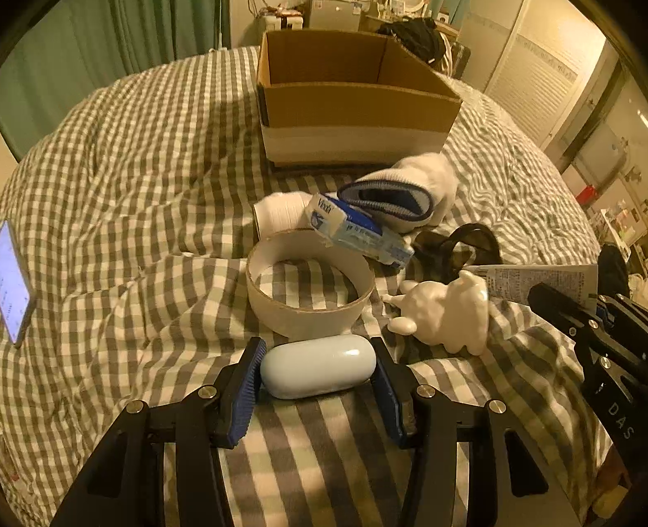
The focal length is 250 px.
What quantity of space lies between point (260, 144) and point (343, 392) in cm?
27.3

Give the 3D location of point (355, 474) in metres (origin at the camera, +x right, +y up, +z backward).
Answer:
(0.014, -0.083, -0.075)

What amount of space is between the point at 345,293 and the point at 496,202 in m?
0.276

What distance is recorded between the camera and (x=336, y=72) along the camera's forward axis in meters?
0.315

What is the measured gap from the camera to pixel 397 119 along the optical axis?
0.628ft

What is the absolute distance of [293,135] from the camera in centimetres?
20.1

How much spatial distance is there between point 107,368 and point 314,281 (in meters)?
0.188

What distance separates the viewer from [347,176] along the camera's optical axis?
0.259 m

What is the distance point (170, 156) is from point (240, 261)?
202 millimetres

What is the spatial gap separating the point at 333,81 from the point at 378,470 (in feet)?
1.480

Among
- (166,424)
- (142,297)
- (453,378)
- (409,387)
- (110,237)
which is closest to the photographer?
(166,424)

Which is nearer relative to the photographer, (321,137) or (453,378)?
(453,378)

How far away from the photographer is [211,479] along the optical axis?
1.51 inches

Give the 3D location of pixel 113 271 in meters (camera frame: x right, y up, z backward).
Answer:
(-0.209, -0.005, -0.188)

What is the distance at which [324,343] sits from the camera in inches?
3.79

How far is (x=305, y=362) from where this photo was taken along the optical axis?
0.296ft

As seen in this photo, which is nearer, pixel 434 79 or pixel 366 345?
pixel 366 345

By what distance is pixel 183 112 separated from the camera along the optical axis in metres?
0.290

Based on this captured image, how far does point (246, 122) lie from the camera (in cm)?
29.2

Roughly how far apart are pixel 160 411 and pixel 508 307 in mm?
216

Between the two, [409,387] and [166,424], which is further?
[409,387]

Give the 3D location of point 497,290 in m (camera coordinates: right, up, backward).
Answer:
(0.114, -0.016, -0.139)

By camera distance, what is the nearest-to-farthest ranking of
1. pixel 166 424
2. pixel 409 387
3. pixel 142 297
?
pixel 166 424, pixel 409 387, pixel 142 297
